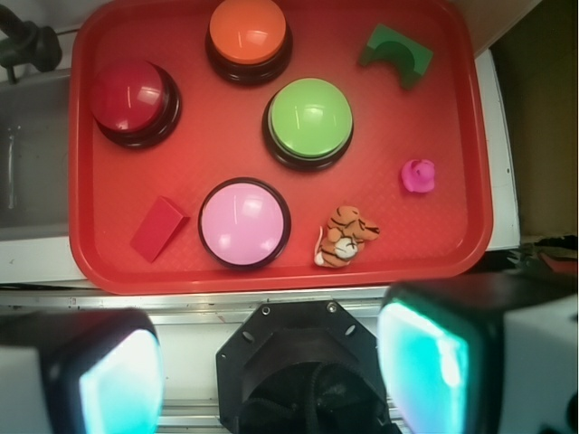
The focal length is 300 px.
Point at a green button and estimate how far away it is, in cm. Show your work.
Position in the image: (309, 121)
Edges: (310, 78), (310, 157)
Size in pixels = 157 - 78 = 79 px
Actual size ≈ 7.8 cm
Depth = focal length · actual size / size in pixels = 300 · 7.8 / 79 = 29.6 cm
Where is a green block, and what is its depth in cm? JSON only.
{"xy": [397, 53], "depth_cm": 30.8}
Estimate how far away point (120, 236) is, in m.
0.312
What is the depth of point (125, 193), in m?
0.315
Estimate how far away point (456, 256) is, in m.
0.305
